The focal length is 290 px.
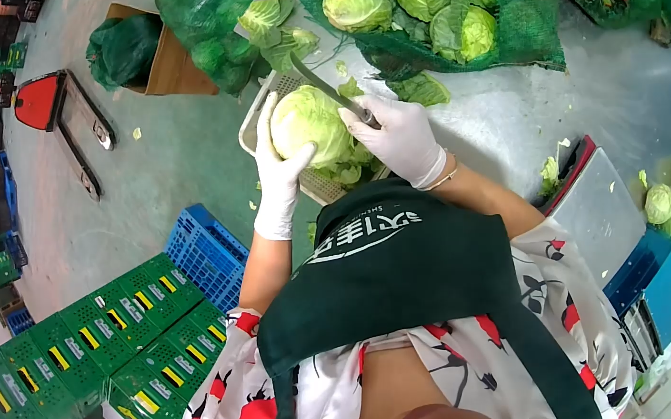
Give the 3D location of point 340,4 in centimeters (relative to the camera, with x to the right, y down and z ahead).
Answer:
(1.4, -36.1, 42.9)

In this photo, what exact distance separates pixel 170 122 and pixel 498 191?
67.70 inches

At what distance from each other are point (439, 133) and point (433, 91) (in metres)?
0.090

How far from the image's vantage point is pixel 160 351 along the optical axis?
3.749 feet

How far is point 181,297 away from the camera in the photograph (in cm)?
148.6

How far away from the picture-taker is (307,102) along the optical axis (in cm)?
31.9

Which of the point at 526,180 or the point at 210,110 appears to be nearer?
the point at 526,180

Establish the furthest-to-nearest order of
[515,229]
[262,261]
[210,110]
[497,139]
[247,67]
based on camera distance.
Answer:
1. [210,110]
2. [247,67]
3. [497,139]
4. [262,261]
5. [515,229]

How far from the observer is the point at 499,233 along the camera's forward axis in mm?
250

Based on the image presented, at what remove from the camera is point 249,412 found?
0.197 meters

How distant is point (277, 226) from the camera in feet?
1.266

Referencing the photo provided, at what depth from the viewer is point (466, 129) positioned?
0.557m

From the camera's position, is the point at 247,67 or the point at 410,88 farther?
the point at 247,67

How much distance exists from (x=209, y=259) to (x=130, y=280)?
0.494m

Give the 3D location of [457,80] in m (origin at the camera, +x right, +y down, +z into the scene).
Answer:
(0.257, -0.263, 0.530)

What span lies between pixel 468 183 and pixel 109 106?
2270 mm

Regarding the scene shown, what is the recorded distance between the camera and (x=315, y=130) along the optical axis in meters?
0.323

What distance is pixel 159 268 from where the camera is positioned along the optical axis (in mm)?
1477

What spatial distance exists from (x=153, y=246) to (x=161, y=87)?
1.234 m

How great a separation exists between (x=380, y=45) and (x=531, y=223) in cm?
41.9

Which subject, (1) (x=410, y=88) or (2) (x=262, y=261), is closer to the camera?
(2) (x=262, y=261)

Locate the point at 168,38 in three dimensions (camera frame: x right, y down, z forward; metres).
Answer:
(-0.644, -0.653, 0.854)

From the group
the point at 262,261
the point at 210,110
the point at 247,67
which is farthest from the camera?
the point at 210,110
